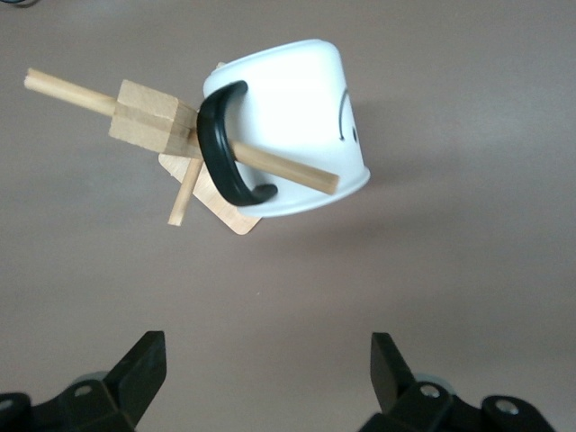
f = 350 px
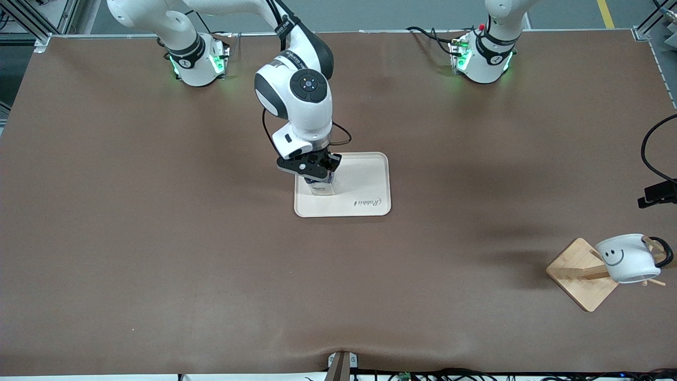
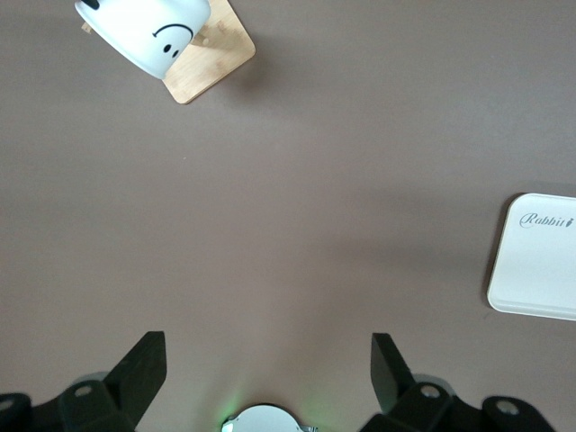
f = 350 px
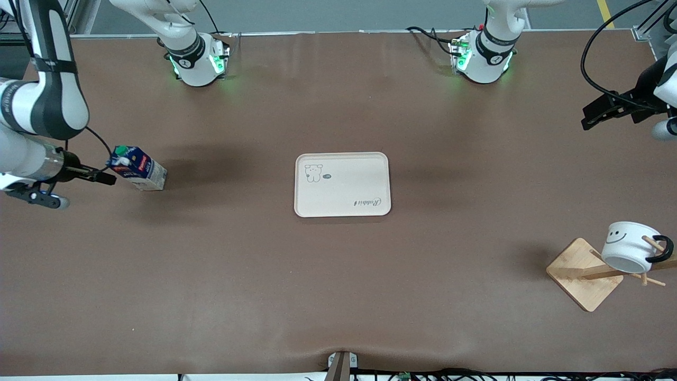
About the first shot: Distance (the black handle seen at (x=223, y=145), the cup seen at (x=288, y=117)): 4.2 centimeters
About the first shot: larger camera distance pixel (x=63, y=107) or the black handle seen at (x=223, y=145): pixel (x=63, y=107)
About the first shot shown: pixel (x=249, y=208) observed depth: 19.7 centimeters
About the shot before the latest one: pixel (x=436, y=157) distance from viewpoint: 58.8 centimeters
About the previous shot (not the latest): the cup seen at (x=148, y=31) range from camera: 30.2 centimeters
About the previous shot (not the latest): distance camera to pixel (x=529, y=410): 9.4 centimeters
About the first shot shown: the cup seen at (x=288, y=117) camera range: 18.3 centimeters
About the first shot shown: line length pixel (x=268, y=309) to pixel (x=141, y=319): 18.8 centimeters
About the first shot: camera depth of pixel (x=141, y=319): 51.1 centimeters
